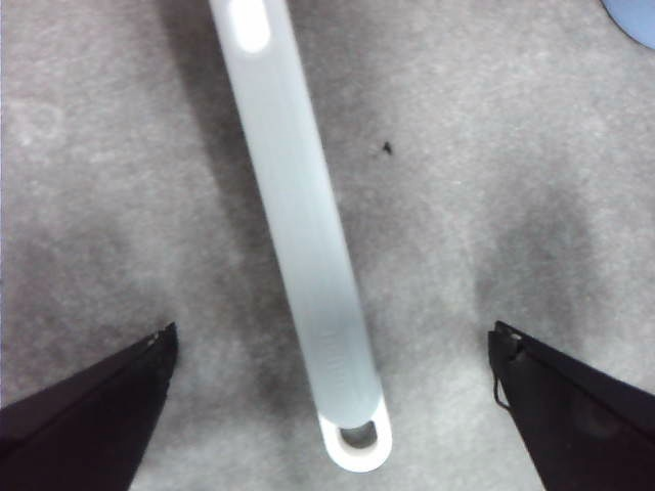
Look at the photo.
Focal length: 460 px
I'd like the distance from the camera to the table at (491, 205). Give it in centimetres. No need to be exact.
Approximately 14 cm.
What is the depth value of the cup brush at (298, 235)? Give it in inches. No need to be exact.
Approximately 5 in.
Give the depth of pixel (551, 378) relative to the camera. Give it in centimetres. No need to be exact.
Approximately 10 cm.
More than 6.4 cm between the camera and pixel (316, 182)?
Yep.
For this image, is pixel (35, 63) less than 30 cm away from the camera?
Yep.
